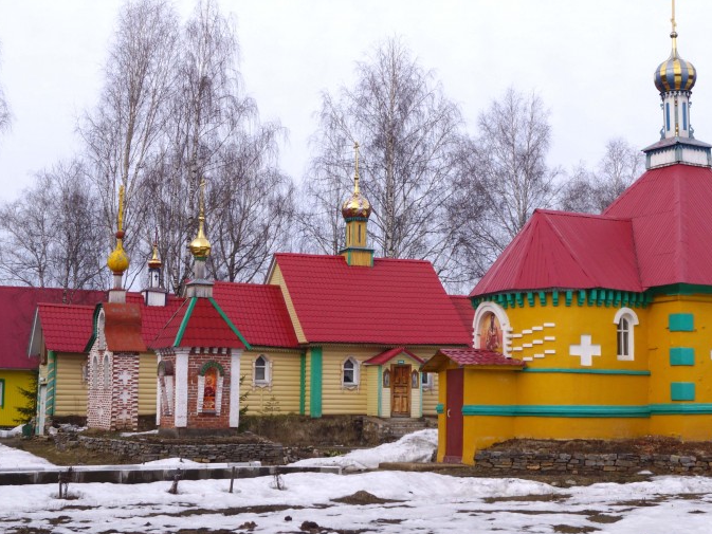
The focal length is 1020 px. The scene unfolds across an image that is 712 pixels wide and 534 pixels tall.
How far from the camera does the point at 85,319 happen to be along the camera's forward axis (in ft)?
107

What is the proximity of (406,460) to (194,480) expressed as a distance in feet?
21.1

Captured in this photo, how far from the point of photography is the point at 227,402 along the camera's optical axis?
26.0 m

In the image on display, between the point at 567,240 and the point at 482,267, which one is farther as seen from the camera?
the point at 482,267

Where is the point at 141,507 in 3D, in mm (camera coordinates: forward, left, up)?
(14839, 3096, -3462)

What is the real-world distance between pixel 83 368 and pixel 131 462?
1030 centimetres

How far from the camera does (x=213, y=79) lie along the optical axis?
113 feet

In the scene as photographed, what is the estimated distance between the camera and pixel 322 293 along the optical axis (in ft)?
100

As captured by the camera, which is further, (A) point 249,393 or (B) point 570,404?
(A) point 249,393

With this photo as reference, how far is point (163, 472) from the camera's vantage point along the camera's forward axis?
55.9 feet

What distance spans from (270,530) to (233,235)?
23.8 meters

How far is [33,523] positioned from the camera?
1307 centimetres

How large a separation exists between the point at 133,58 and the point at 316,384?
43.7 feet

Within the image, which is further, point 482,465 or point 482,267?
point 482,267

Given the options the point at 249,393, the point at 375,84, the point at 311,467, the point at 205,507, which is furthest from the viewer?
the point at 375,84

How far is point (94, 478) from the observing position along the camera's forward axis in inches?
661

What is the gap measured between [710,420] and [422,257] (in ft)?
59.1

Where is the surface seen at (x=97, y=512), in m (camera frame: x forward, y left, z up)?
(14.13, 3.54, -3.37)

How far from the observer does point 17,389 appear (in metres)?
37.9

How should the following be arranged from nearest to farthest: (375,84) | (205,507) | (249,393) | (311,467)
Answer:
1. (205,507)
2. (311,467)
3. (249,393)
4. (375,84)

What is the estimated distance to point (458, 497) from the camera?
16.7 metres

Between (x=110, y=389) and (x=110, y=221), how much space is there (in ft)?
27.1

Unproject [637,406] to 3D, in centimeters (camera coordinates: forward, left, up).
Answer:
(2141, -591, -293)
